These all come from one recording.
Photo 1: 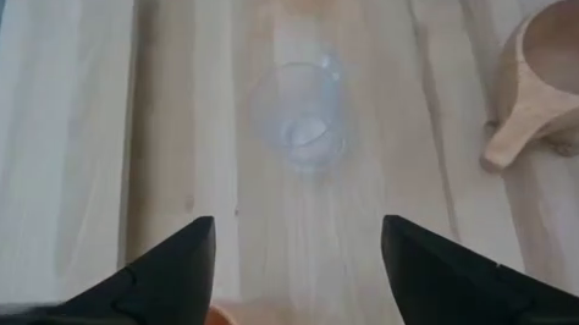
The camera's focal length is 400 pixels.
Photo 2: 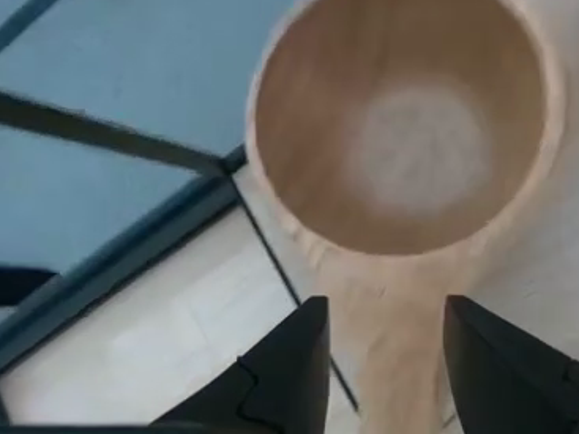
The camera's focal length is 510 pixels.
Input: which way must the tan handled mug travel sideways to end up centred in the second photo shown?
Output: Left
